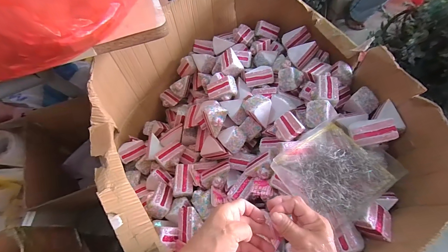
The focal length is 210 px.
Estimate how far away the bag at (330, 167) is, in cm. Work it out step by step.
Endpoints: (292, 145), (362, 216)
Physical size ≈ 20.7 cm
Apparent size = √((362 − 292)² + (216 − 145)²) = 100 px
Depth = focal length × physical size / apparent size = 210 × 20.7 / 100 = 43.5 cm
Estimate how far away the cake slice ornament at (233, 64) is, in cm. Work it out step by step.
Endpoints: (222, 53), (236, 76)
Physical size ≈ 8.9 cm
Apparent size = √((236 − 222)² + (76 − 53)²) = 27 px
Depth = focal length × physical size / apparent size = 210 × 8.9 / 27 = 69.2 cm
